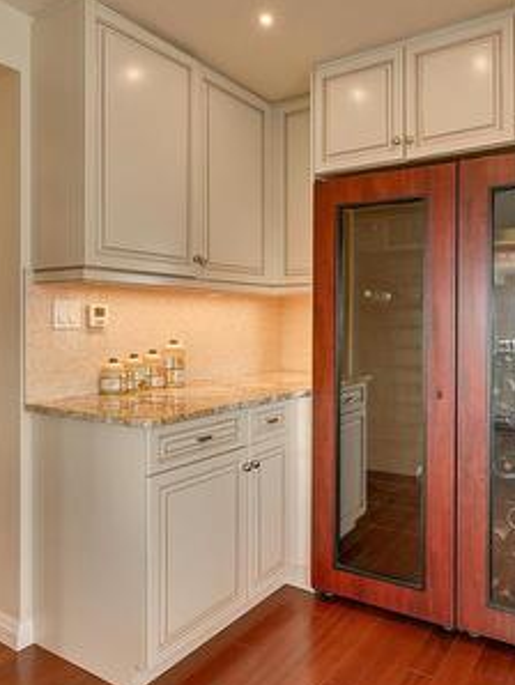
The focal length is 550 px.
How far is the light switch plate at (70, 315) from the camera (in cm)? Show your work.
Edges: (51, 313), (85, 313)
Real size ≈ 14.0 cm
Apparent size = 85 - 51 = 34 px
Distance = focal length × real size / apparent size = 550 × 14.0 / 34 = 226.5 cm
